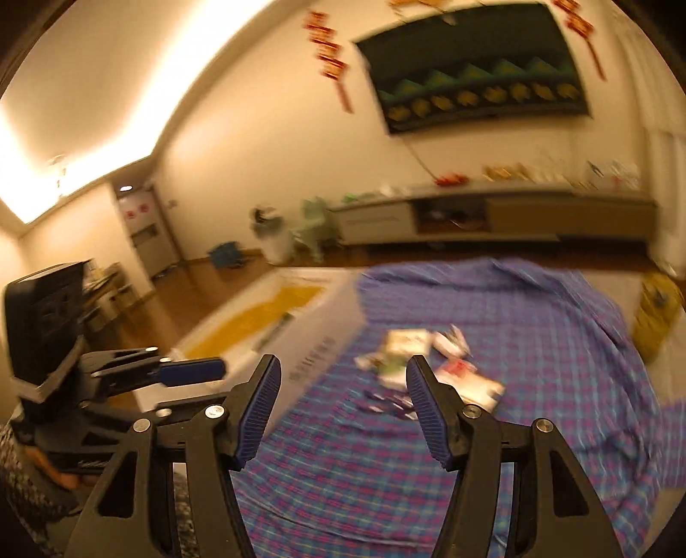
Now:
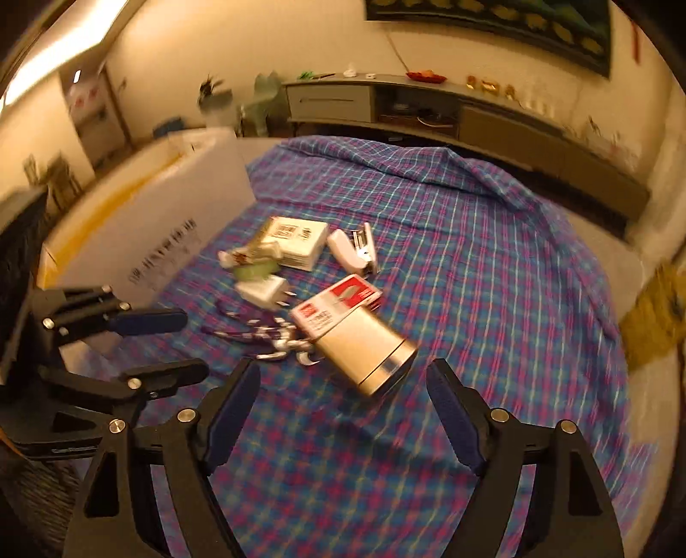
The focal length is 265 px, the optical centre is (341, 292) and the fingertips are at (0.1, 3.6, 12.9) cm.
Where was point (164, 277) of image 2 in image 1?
[309, 379]
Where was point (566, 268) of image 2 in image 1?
[587, 319]
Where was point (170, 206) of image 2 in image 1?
[314, 329]
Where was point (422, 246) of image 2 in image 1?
[493, 335]
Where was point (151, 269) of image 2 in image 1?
[303, 373]
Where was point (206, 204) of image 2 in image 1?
[336, 327]
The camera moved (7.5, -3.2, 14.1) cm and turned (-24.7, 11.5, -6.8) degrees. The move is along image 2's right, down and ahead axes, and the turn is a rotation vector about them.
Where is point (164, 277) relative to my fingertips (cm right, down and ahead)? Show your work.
Same point in image 1: (309, 379)
Lens distortion: too large to triangulate
Depth ~ 26.8 cm
Right of the camera ~ -21.3 cm
Down from the camera ~ -1.8 cm
From the fingertips = (right, down, depth) - fingertips = (-21.3, -1.8, 26.8) - (0.1, 3.6, 12.9) = (-21.4, -5.4, 13.9) cm
Between the fingers? no
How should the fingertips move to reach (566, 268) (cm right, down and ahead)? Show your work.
Same point in image 1: (587, 319)
Lens distortion: too large to triangulate
Depth ~ 21.4 cm
Right of the camera ~ 25.0 cm
Down from the camera ~ -2.6 cm
From the fingertips = (right, down, depth) - fingertips = (25.0, -2.6, 21.4) - (0.1, 3.6, 12.9) = (24.9, -6.2, 8.5) cm
Between the fingers? no
